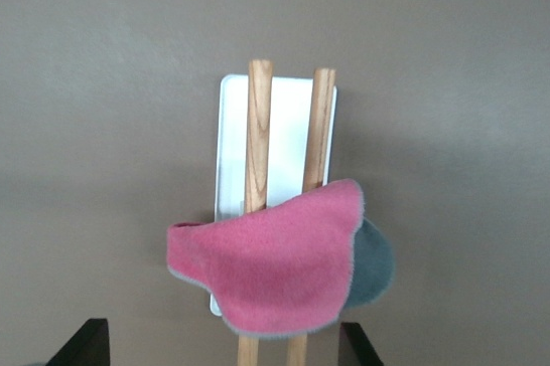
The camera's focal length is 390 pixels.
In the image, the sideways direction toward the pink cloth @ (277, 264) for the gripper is right.
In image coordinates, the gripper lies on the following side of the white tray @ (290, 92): left.
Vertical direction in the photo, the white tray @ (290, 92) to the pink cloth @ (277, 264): down.
